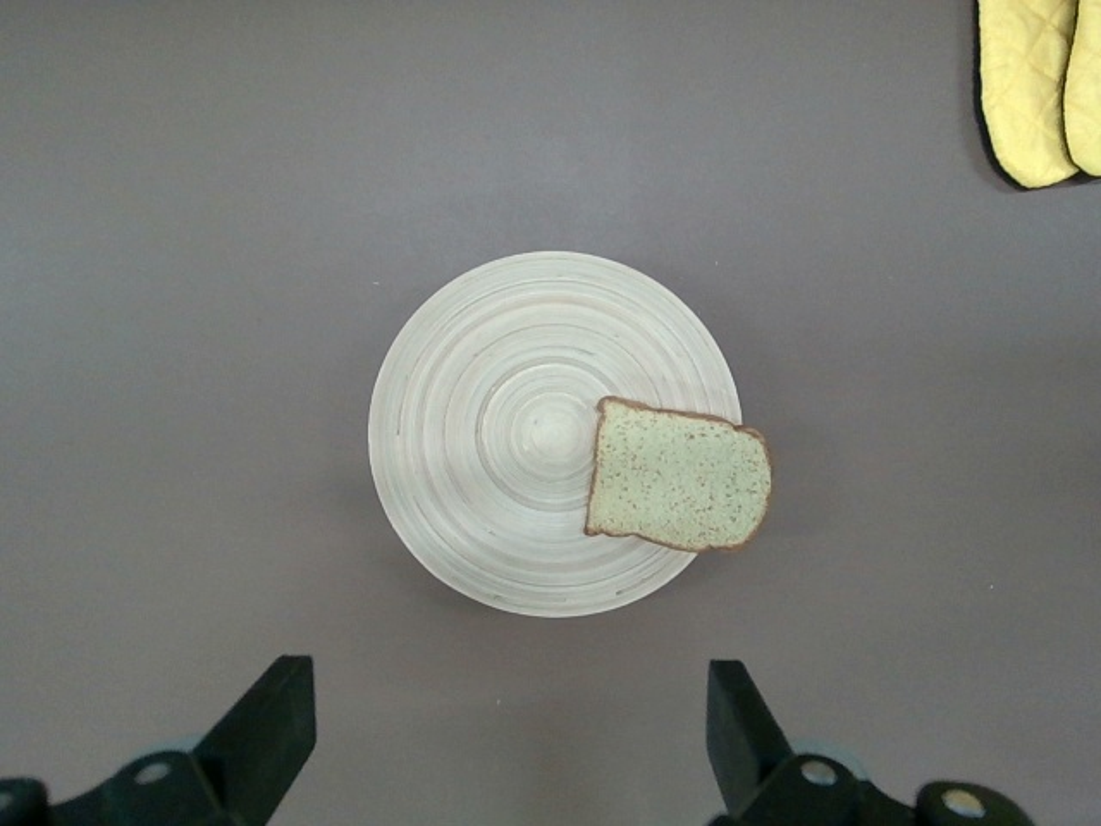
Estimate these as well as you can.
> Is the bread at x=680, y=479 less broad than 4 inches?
nope
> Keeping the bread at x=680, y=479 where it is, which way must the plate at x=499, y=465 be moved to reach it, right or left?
right
